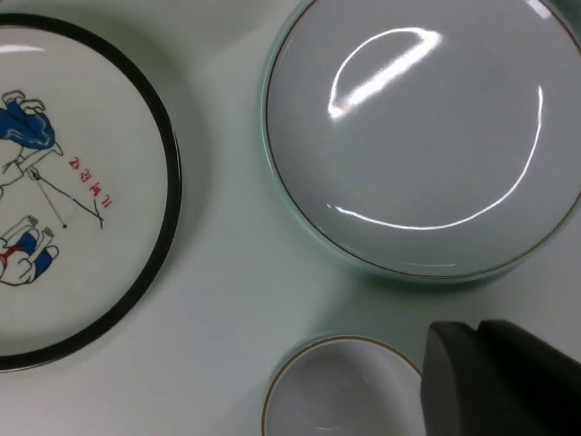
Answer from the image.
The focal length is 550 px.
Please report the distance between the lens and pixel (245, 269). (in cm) 30.0
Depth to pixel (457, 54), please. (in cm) 31.5
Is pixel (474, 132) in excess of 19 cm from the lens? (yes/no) Yes
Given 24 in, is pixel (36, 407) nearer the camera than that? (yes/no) Yes
